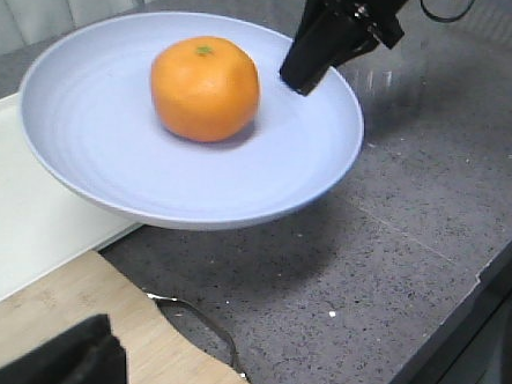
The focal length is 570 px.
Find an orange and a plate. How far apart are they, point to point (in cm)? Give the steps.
Orange: at (205, 88), depth ≈ 36.5 cm
Plate: at (94, 130), depth ≈ 37.8 cm
Gap across the image ≈ 8.0 cm
Depth gap = 37.8 − 36.5 = 1.3 cm
Total distance = √(gap across the image² + depth gap²) = √(8.0² + 1.3²) = 8.1 cm
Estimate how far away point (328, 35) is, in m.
0.421
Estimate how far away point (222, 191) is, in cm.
37.6
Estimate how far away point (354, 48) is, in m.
0.436
